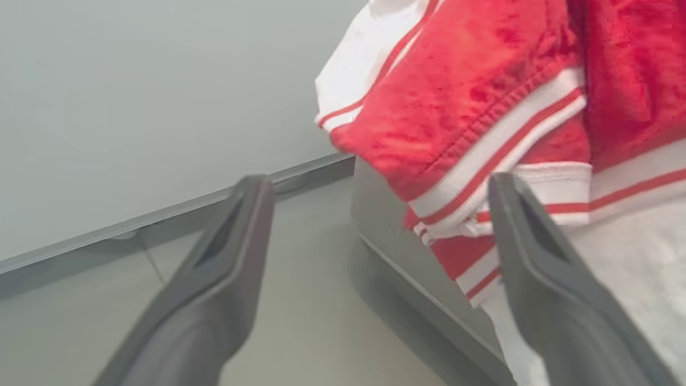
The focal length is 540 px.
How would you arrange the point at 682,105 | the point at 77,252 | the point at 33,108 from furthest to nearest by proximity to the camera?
the point at 77,252 > the point at 33,108 > the point at 682,105

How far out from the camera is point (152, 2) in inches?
25.68

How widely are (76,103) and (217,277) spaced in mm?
672

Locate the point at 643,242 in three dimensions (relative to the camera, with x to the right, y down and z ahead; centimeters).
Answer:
(9.4, 1.6, 16.7)

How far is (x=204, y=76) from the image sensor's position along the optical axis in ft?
2.46

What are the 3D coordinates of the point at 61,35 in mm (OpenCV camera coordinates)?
(-318, -177, 614)

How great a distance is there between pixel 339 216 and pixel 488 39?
0.77 metres

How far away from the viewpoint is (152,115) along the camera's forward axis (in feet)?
2.42

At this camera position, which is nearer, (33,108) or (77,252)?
(33,108)

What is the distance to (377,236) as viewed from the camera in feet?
2.25

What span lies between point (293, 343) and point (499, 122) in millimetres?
608

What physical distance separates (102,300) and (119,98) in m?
0.27

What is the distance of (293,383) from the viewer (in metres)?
0.67

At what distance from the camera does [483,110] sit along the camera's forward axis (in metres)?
0.15

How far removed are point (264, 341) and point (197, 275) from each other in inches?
26.03

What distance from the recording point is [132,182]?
775 millimetres

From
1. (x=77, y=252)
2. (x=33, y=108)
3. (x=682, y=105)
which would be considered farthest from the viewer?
(x=77, y=252)

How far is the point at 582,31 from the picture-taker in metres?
0.17

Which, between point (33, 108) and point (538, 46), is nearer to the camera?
point (538, 46)

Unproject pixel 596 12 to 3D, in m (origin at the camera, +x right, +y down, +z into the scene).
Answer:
(0.082, -0.058, 0.164)

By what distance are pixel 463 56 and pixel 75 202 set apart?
27.66 inches

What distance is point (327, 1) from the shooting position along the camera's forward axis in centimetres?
80.1

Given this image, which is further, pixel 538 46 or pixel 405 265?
pixel 405 265
